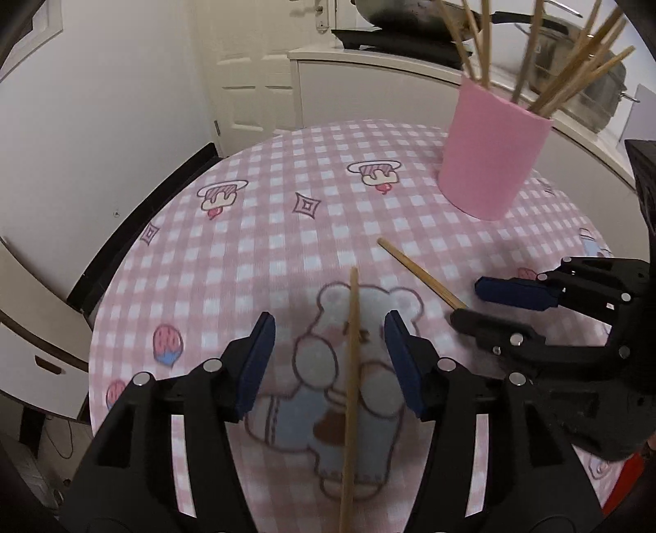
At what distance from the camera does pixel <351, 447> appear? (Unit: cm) Roughly 10.4 centimeters from the viewpoint.
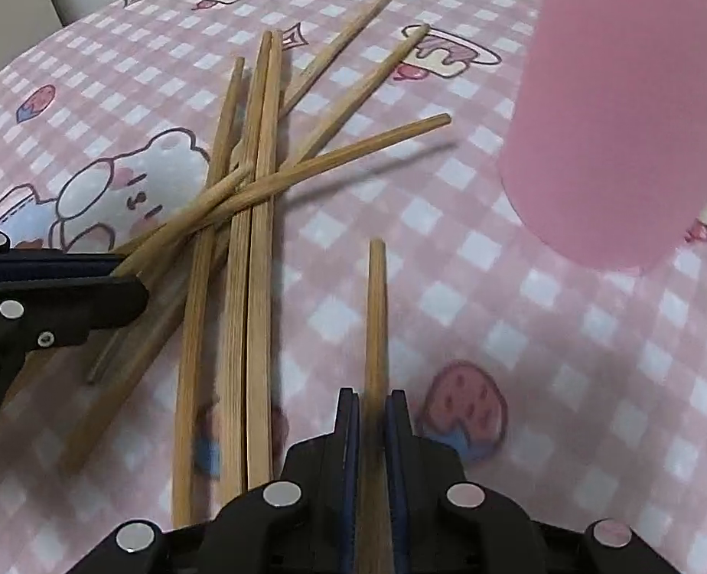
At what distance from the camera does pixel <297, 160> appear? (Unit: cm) Roughly 17.2 centimeters from the viewpoint.
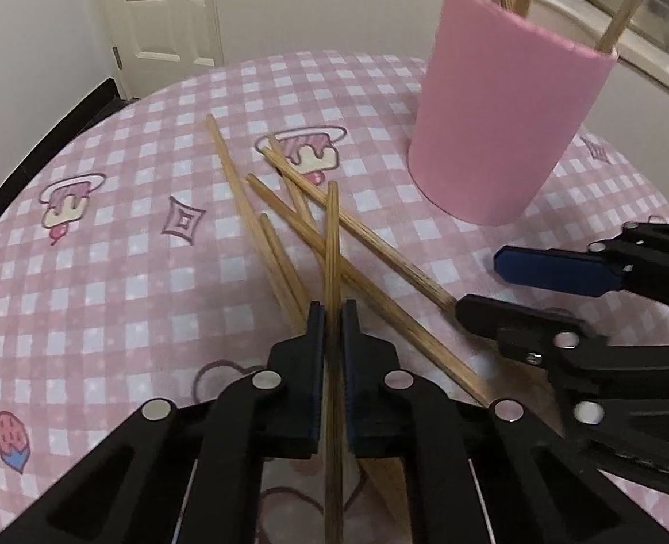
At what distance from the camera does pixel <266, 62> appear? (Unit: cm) Roughly 24.1 centimeters from the viewpoint.
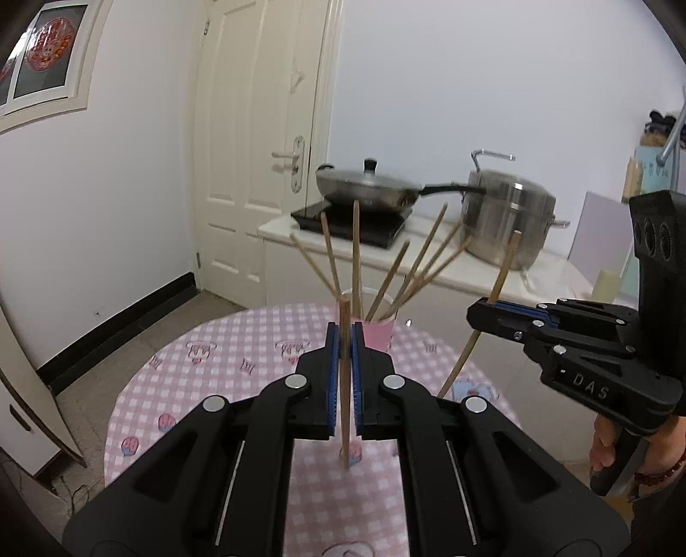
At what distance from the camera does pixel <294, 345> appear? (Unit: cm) Roughly 40.5 centimeters from the viewpoint.
